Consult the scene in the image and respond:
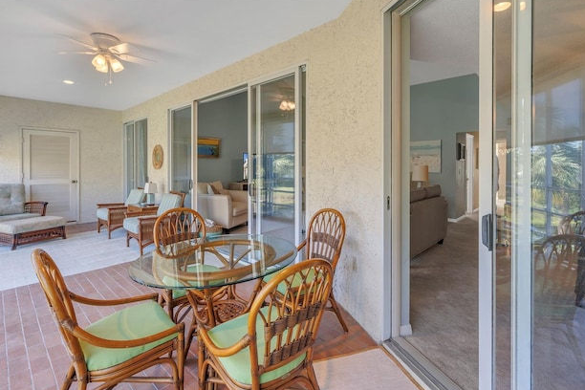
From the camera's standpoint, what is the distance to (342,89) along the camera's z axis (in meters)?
2.49

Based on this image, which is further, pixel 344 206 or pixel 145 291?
pixel 145 291

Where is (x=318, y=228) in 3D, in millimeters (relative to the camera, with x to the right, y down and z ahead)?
(234, 302, 2647)

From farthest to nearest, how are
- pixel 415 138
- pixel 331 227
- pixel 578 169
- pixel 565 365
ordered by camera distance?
pixel 415 138, pixel 331 227, pixel 565 365, pixel 578 169

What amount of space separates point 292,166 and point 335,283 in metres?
1.29

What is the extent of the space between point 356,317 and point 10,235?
534cm

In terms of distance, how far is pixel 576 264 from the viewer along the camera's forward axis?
1.16 metres

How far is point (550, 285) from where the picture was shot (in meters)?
1.18

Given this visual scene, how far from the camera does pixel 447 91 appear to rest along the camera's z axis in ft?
21.0

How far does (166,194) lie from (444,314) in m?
4.42

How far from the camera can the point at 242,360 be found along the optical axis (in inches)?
47.0

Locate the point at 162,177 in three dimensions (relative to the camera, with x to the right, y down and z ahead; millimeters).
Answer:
(-2481, -336, 5652)

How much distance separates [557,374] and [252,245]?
186 centimetres

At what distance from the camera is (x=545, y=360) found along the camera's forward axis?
124 cm

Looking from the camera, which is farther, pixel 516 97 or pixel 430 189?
pixel 430 189

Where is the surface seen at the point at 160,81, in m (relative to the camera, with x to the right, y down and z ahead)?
(-2.10, -1.80, 4.73)

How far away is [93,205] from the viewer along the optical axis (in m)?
6.82

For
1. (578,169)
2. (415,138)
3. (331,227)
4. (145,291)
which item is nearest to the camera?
(578,169)

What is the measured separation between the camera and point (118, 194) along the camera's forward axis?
282 inches

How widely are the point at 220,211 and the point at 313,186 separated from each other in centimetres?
292

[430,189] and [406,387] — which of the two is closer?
[406,387]

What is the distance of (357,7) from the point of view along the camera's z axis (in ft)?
7.61

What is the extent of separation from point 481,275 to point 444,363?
0.87 m
